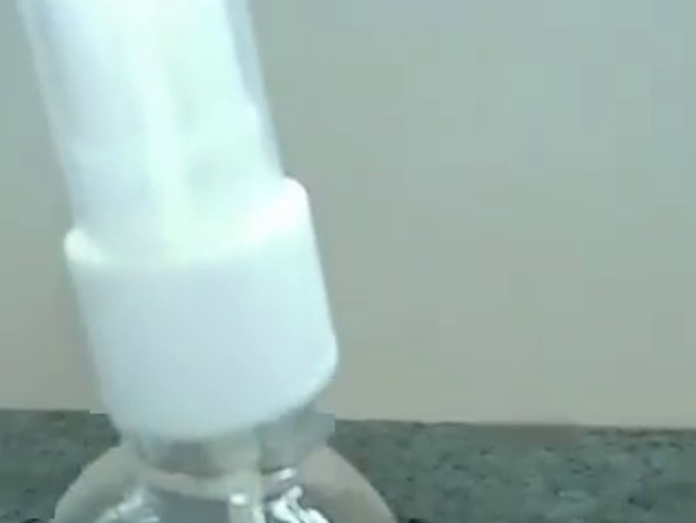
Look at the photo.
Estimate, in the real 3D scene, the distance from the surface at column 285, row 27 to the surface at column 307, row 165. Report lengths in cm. 3.7
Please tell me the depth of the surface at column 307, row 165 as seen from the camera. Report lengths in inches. 10.8
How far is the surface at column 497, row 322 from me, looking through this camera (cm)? 28.8
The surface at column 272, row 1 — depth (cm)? 25.6
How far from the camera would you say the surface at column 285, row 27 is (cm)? 25.8
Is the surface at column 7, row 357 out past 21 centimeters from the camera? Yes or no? yes
